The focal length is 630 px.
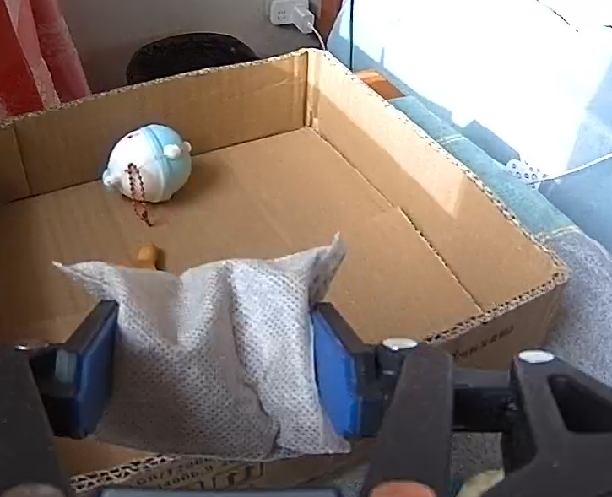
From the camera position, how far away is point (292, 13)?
51.39 inches

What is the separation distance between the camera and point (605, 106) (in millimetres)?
763

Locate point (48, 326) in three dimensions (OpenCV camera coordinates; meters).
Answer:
(-0.129, 0.042, 0.300)

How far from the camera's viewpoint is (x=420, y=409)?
3.34 inches

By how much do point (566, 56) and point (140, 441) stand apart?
0.911 meters

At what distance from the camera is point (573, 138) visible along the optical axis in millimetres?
761

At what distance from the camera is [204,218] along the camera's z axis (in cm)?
37.5

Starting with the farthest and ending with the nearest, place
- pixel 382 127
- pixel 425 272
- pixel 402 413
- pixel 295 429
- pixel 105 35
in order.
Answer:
1. pixel 105 35
2. pixel 382 127
3. pixel 425 272
4. pixel 295 429
5. pixel 402 413

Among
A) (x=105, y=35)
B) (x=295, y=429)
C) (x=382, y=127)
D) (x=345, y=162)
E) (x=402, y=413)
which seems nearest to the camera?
(x=402, y=413)

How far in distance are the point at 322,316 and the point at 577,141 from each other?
73.0cm

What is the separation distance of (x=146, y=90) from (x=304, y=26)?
39.41 inches

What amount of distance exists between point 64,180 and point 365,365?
32.3 cm

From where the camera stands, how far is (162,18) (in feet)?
3.934

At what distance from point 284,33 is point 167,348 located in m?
1.326

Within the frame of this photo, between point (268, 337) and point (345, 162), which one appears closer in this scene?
point (268, 337)

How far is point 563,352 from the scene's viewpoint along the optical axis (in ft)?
1.082

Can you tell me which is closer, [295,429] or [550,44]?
[295,429]

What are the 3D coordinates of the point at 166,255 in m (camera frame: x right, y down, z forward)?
(-0.078, 0.004, 0.349)

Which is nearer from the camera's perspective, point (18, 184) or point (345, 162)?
point (18, 184)

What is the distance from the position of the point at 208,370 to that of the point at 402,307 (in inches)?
8.30

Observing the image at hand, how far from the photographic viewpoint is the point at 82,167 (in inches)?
15.07

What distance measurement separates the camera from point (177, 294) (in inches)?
5.55

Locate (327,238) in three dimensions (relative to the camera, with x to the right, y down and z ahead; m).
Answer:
(0.012, -0.006, 0.369)
